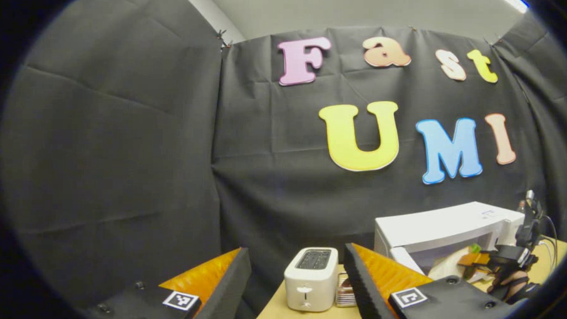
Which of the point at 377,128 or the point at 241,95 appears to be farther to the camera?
the point at 241,95

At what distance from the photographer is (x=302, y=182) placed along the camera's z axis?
80.0 cm

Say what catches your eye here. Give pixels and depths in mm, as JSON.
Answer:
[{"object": "microwave oven", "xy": [443, 229], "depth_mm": 361}, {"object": "white toaster", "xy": [311, 278], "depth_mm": 417}]

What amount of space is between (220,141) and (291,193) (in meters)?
0.420

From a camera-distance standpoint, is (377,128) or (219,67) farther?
(219,67)

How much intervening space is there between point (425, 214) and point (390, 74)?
0.742 meters

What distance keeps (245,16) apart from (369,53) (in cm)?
189.4

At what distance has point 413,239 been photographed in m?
0.361

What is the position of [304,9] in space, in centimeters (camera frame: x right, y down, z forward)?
(21.1, -192.2, 165.0)

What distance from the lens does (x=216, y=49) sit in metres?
0.944

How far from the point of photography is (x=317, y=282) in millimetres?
407

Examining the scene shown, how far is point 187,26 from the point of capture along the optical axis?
696mm

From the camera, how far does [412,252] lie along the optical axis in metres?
0.347

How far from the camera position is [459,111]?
2.223 feet

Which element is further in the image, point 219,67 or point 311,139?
point 219,67

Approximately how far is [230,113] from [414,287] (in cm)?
96.8

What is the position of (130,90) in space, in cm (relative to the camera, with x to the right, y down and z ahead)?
(-49.2, -24.6, 46.4)

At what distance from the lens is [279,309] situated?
449 mm
